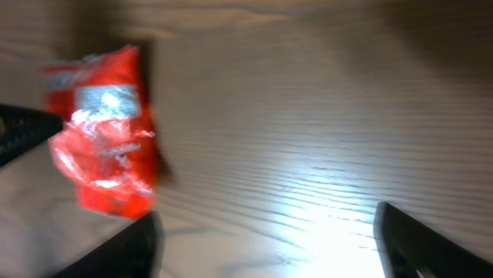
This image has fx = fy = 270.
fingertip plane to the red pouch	14 cm.
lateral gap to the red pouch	15 cm to the left.
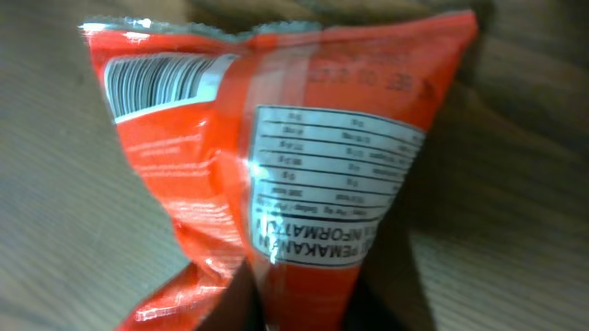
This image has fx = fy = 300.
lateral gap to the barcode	4 cm to the left.
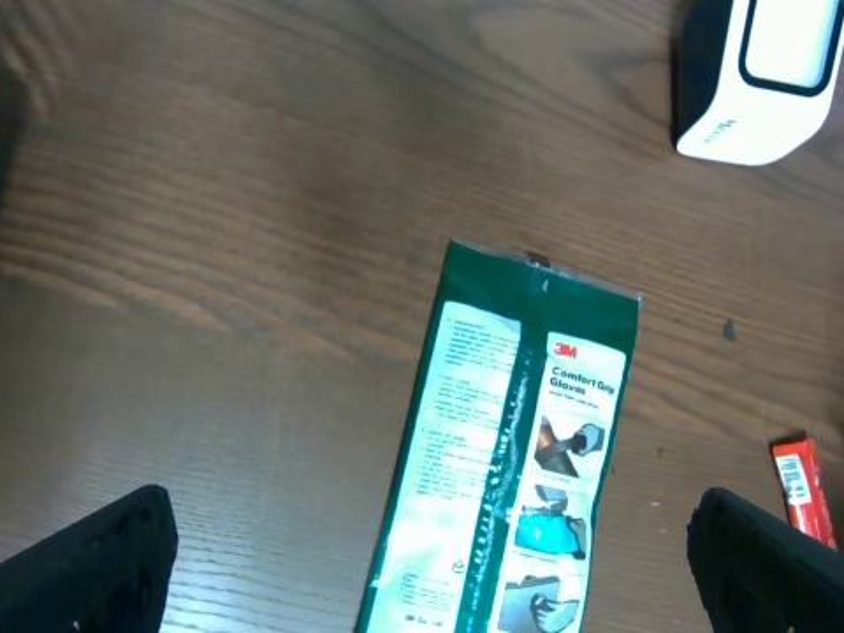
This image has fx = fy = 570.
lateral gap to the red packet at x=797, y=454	27 cm to the right.
